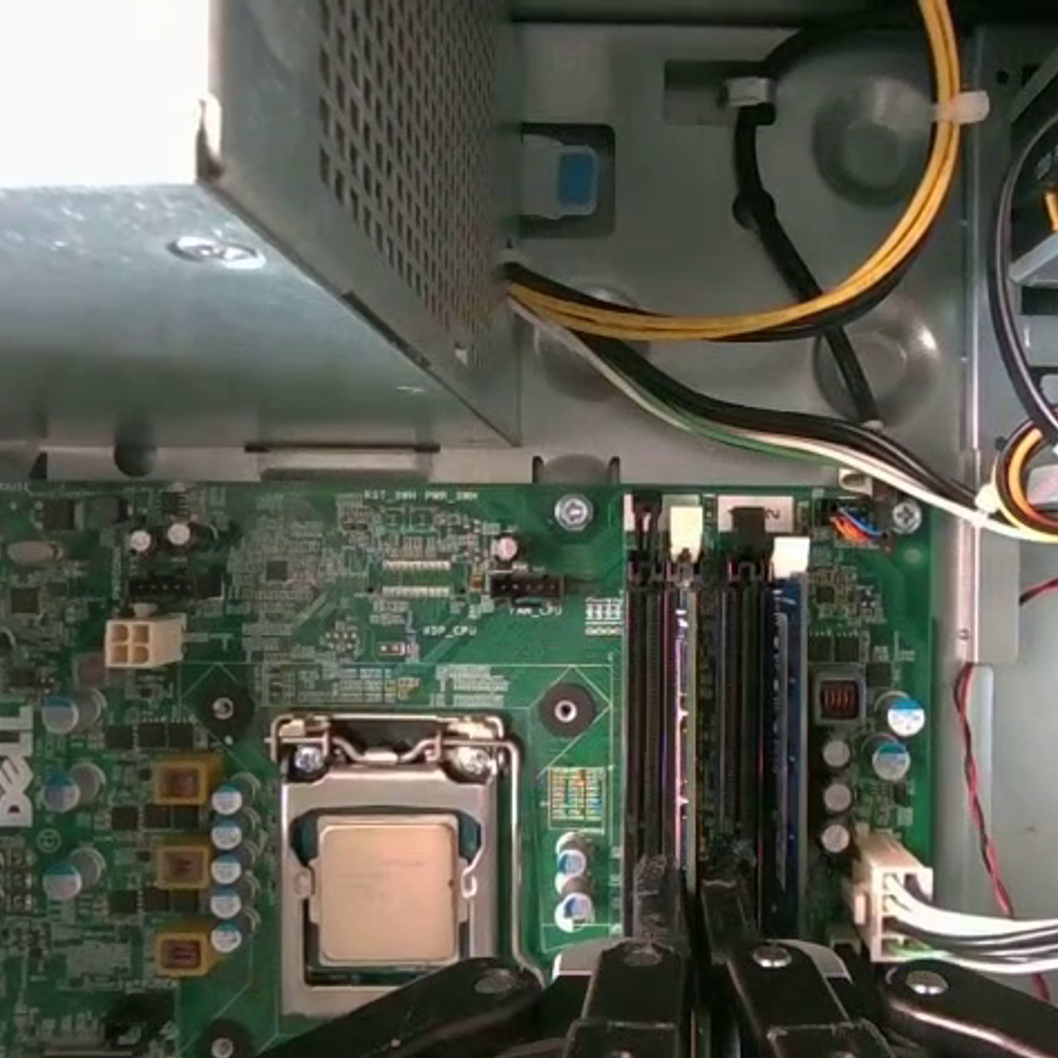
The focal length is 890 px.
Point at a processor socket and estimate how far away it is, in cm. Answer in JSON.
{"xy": [388, 862], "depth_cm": 18.8}
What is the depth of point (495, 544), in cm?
18.7
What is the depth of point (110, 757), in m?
0.19
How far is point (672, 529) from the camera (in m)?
0.18
